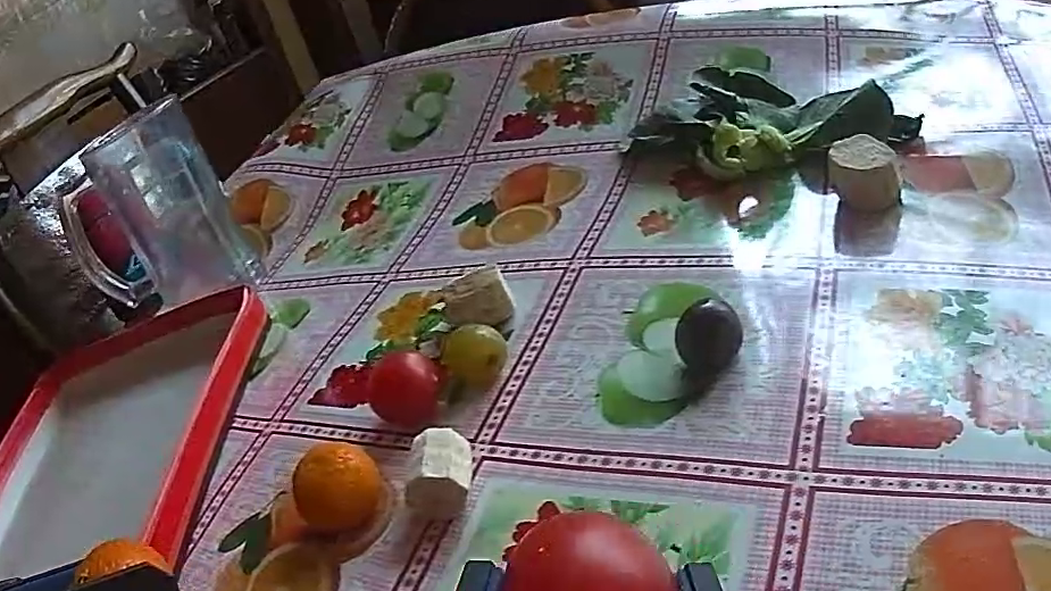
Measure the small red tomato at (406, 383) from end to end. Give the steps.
Real span: about 3.1 cm
Opposite edges: (406, 351), (406, 427)
Span in the image = 427 - 351 = 76 px
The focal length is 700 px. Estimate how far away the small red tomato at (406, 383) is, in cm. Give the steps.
Distance from the camera = focal length * real span / span in the image = 700 * 3.1 / 76 = 28.6 cm
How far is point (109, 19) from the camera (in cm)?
116.4
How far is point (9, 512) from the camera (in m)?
0.335
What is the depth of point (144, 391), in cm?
38.6
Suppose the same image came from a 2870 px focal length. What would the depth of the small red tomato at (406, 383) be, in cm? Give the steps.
Distance from the camera = focal length * real span / span in the image = 2870 * 3.1 / 76 = 117.1 cm
